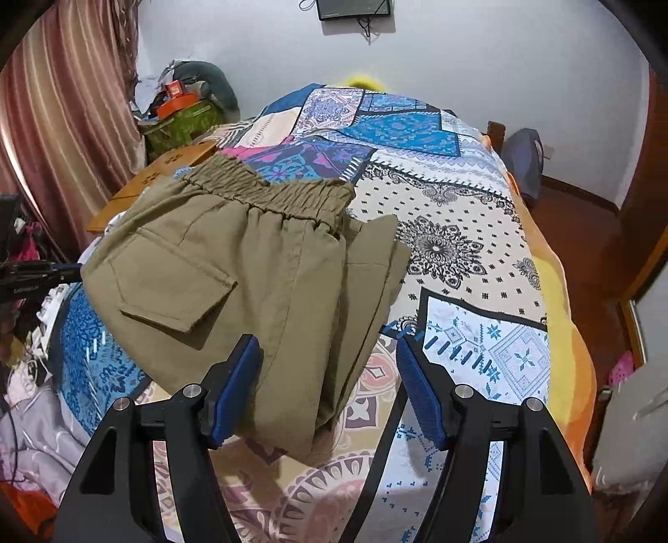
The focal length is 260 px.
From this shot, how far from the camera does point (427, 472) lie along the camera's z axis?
10.2 centimetres

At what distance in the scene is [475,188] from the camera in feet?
0.98

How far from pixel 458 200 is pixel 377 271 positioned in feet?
0.66

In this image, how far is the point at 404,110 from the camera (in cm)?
56.4

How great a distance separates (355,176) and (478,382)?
0.28m

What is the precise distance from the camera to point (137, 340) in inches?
4.66

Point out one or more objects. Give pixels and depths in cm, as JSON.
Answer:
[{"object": "patchwork bed", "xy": [459, 234], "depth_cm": 25.1}]

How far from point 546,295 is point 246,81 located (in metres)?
1.91

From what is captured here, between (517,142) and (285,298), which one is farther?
(517,142)

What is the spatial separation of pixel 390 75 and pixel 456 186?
1318mm

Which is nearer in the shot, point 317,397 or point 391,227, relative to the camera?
point 317,397

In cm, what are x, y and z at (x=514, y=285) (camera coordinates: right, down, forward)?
(17.1, 0.8, 19.1)

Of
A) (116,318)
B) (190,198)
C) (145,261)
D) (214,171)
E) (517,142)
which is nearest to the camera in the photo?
(116,318)

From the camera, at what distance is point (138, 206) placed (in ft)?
0.58

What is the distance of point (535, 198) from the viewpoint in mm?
1009

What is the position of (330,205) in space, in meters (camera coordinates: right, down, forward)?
(0.003, -0.055, 0.194)

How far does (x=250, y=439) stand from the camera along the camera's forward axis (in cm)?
10.6

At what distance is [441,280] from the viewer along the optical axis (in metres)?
0.20
